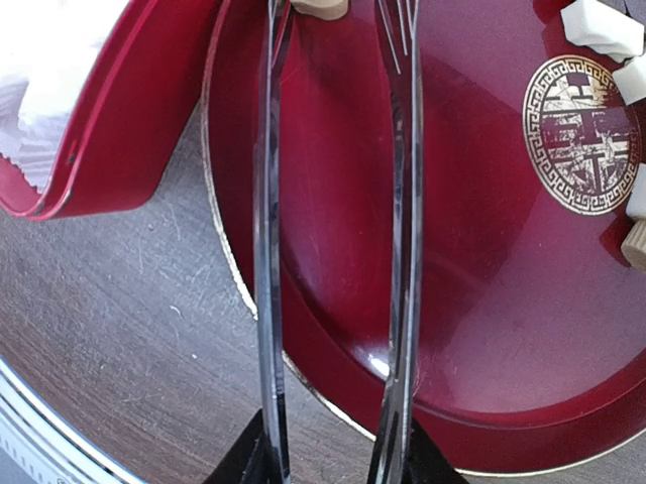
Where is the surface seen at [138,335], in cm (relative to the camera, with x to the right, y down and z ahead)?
(-9.1, 4.6, 14.4)

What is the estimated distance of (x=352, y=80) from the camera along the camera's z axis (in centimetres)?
11.8

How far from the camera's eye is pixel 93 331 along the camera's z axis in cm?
14.6

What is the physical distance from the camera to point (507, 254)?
0.401ft

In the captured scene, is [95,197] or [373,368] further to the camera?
[373,368]

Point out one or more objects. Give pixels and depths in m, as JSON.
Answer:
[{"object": "plate", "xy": [485, 303], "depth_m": 0.126}]

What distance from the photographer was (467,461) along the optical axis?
0.374 feet

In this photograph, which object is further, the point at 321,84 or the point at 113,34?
the point at 321,84

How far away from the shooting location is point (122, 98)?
84 millimetres

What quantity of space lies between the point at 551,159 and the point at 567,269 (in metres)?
0.047

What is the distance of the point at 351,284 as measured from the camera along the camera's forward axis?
128 mm

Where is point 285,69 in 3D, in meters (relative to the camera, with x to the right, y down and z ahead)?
(-0.016, -0.065, 0.119)

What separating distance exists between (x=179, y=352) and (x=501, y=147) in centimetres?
16.3

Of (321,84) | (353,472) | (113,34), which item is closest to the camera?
(113,34)

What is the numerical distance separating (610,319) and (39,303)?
304mm

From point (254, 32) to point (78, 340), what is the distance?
177 millimetres

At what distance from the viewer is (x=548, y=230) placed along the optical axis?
0.120 metres

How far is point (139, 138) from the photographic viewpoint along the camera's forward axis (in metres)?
0.104
